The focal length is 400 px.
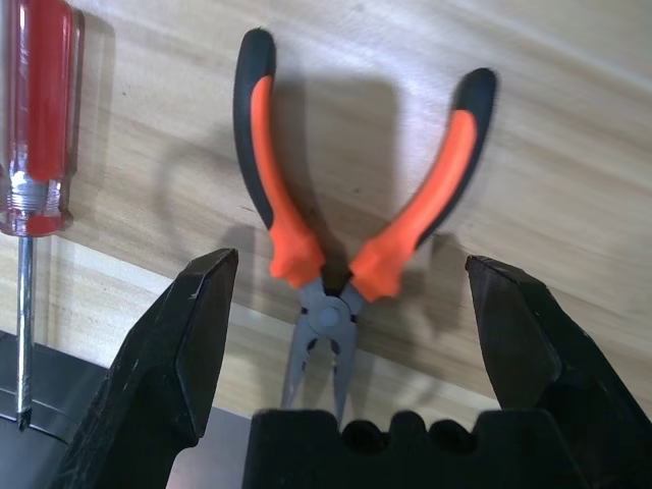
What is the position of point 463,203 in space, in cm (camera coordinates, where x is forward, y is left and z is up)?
(16.2, -5.6, 1.7)

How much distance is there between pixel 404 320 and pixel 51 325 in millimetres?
160

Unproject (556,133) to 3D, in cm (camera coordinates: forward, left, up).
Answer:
(15.4, -8.9, 4.3)

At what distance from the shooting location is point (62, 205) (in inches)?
6.44

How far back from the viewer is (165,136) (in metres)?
0.159

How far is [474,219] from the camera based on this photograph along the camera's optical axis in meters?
0.164

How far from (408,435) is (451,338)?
0.403 feet

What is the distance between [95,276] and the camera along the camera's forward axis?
6.99 inches

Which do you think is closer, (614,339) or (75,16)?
(75,16)

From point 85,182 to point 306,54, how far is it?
0.103 metres

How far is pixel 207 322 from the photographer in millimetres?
97

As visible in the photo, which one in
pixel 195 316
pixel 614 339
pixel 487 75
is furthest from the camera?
pixel 614 339

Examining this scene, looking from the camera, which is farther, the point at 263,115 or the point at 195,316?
the point at 263,115

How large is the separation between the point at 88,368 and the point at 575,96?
0.236m

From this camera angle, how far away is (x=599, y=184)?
158 millimetres

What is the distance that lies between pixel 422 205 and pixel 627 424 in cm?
8.9

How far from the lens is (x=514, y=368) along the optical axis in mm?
95

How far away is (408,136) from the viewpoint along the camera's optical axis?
152mm

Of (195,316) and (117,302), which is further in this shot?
(117,302)

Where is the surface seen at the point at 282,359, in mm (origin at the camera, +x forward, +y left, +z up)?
(183, 18, -51)

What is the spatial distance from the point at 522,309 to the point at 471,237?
7.3cm

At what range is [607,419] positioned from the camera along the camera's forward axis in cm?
7.2

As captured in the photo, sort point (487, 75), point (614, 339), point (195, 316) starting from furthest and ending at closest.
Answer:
point (614, 339) > point (487, 75) > point (195, 316)
